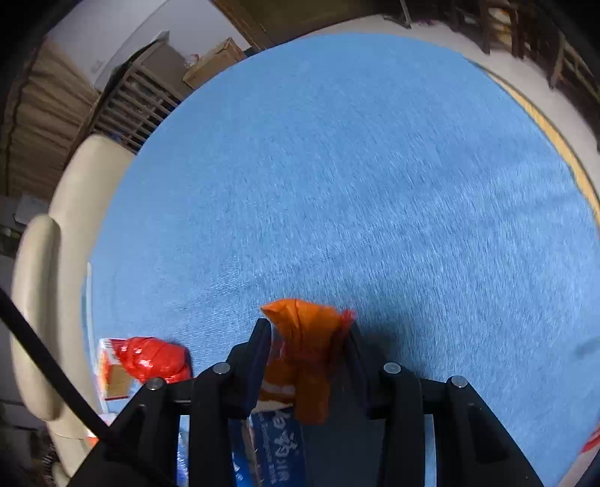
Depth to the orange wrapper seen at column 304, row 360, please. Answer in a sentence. From the viewpoint of this photo, the orange wrapper seen at column 304, row 360 is 107 mm away.
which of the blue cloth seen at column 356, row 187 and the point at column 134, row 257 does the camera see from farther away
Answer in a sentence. Comparing the point at column 134, row 257 and the blue cloth seen at column 356, row 187, the more distant object is the point at column 134, row 257.
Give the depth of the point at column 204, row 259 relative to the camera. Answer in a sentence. The point at column 204, row 259 is at a depth of 187 mm.
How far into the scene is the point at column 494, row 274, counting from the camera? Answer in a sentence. The point at column 494, row 274 sits 95 mm from the camera.
